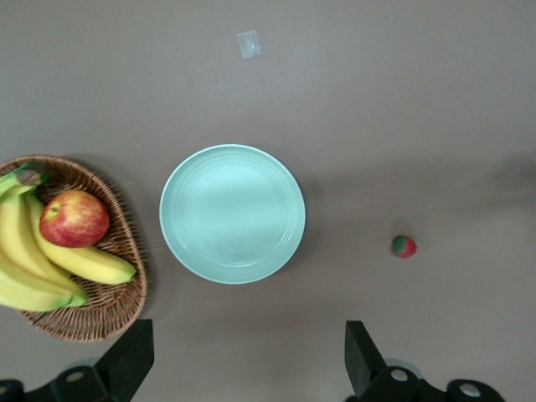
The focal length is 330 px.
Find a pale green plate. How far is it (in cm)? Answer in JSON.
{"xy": [233, 207], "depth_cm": 46.1}
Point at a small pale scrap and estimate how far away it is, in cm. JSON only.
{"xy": [248, 39], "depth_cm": 41.1}
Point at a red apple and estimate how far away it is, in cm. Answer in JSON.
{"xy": [75, 219], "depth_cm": 38.9}
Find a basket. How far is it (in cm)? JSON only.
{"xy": [114, 306], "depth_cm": 49.1}
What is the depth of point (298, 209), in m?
0.446
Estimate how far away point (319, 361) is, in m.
0.527
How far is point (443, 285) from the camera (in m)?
0.494
